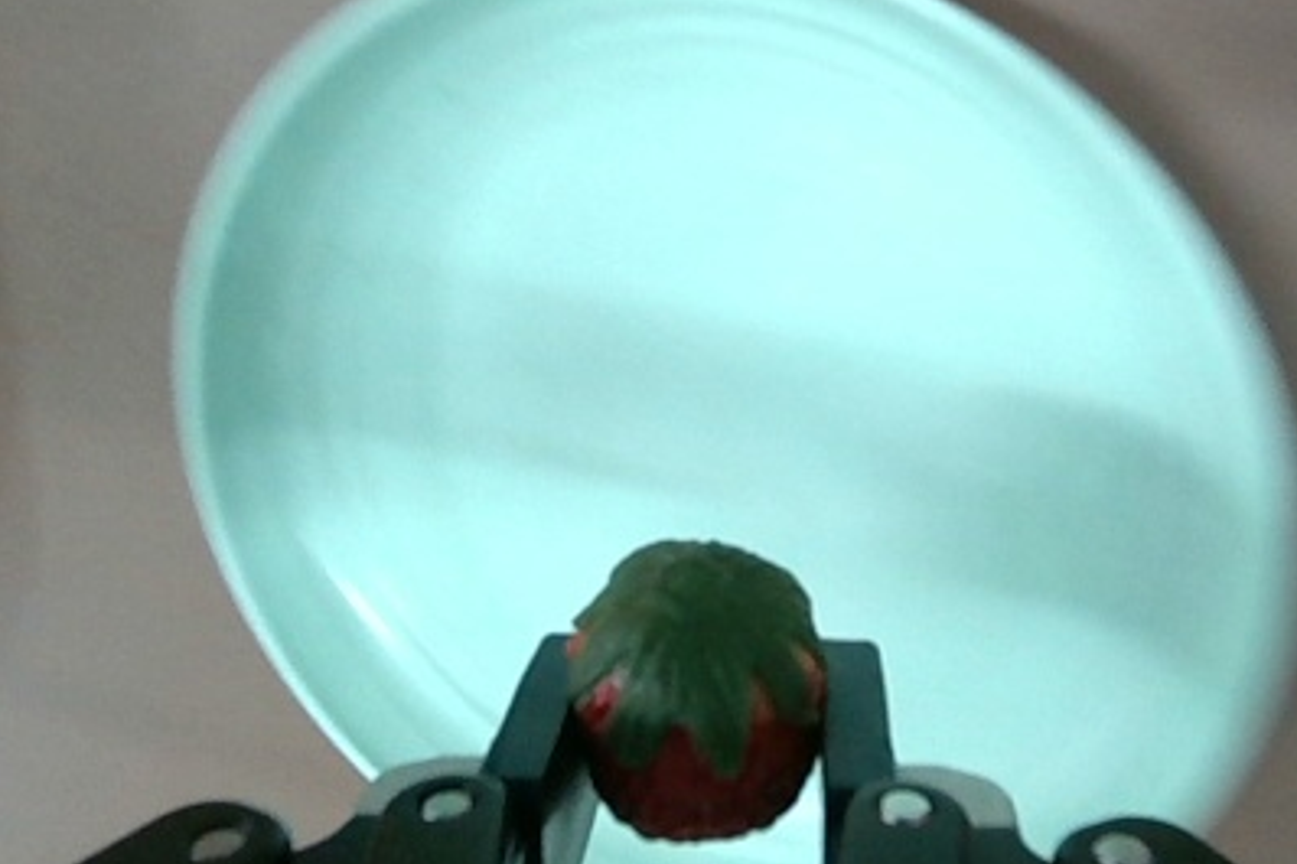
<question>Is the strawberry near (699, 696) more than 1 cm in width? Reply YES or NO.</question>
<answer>YES</answer>
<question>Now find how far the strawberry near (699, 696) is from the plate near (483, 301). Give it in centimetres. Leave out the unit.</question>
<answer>12.3</answer>
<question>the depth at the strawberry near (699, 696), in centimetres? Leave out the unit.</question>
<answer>13.3</answer>
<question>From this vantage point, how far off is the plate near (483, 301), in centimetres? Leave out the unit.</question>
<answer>23.9</answer>
